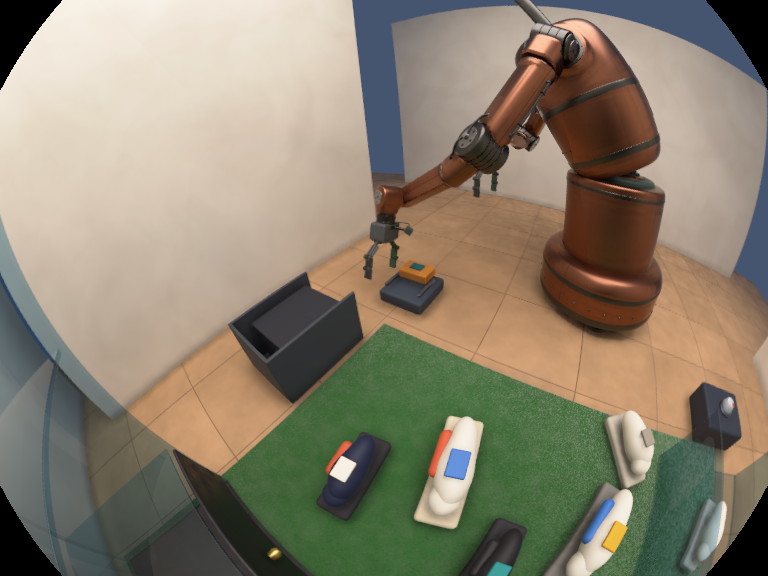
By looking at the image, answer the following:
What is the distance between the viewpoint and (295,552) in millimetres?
298

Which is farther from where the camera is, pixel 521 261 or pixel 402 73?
pixel 402 73

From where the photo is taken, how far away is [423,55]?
151.4 cm

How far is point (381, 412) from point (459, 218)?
1281 millimetres

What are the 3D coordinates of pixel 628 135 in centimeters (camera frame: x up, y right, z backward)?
(39.5, 63.4, -37.3)

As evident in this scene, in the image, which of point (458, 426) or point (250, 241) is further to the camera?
point (250, 241)

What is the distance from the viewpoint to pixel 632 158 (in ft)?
1.32

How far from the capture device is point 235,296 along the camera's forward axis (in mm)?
880

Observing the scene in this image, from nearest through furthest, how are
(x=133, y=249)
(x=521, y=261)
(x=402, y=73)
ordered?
(x=133, y=249) < (x=521, y=261) < (x=402, y=73)

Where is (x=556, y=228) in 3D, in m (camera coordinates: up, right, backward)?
(0.371, 1.076, -1.348)

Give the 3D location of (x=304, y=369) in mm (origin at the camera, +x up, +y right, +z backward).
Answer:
(-206, -201, -617)

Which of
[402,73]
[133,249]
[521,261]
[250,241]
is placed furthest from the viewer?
[402,73]

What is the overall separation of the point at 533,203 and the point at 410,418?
1884mm

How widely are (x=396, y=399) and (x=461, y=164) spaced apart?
1.927 ft

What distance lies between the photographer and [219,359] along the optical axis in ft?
2.46

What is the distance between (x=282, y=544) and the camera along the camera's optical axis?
30.9cm

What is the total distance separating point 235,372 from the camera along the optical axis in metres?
0.70

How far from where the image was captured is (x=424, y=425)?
1.756 feet

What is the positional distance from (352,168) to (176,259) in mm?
875

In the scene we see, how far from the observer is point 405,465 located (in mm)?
460

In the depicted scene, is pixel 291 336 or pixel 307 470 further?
pixel 291 336

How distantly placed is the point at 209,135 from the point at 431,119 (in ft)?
6.00

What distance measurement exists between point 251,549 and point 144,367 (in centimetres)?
76.2
